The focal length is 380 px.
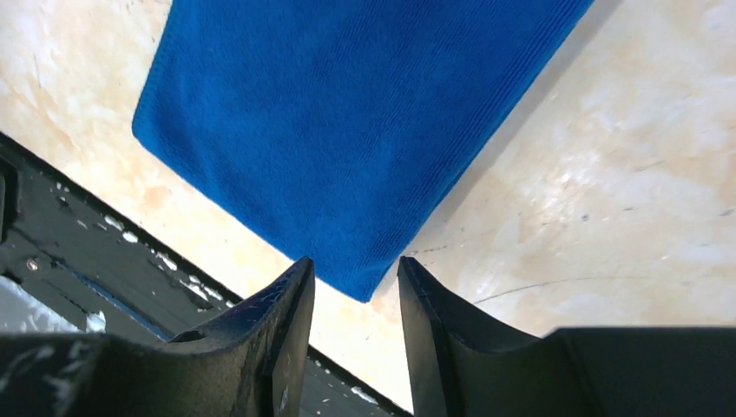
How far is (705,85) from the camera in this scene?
0.452ft

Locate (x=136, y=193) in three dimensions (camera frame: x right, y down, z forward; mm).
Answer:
(-150, -11, 241)

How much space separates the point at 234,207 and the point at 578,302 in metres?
0.182

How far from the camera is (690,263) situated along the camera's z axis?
0.519ft

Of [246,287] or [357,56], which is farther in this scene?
[246,287]

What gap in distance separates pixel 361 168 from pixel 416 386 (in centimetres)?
10.2

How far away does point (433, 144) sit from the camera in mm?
165

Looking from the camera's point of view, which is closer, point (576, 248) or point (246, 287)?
point (576, 248)

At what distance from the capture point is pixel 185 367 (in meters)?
0.044

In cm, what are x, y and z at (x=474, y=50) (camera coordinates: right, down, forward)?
(4.2, -6.4, 14.9)

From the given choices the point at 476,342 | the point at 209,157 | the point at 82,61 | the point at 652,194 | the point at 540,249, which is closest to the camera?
the point at 476,342

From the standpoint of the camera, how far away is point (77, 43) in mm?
217

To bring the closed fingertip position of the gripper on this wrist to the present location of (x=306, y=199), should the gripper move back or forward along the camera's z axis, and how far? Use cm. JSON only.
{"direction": "forward", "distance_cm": 4.4}

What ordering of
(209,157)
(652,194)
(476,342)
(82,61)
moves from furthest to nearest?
1. (82,61)
2. (209,157)
3. (652,194)
4. (476,342)

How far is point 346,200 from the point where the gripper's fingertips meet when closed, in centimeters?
4.6

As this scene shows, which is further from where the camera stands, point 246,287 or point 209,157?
point 246,287

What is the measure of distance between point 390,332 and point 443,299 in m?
0.129

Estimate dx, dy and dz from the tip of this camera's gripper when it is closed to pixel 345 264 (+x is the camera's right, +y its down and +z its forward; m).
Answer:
(-0.008, 0.008, 0.051)

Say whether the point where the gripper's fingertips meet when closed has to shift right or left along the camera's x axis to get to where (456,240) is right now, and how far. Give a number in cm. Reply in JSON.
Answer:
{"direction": "right", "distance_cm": 4.7}

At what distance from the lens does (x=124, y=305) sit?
0.275m

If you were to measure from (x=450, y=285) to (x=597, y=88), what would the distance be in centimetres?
11.1

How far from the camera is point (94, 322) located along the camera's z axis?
28.6 centimetres

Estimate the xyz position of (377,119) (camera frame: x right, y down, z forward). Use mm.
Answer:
(4, -41, 169)

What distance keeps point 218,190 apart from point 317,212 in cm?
5.8

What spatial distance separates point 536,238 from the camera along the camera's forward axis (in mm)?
174

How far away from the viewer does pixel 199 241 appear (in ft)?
0.783
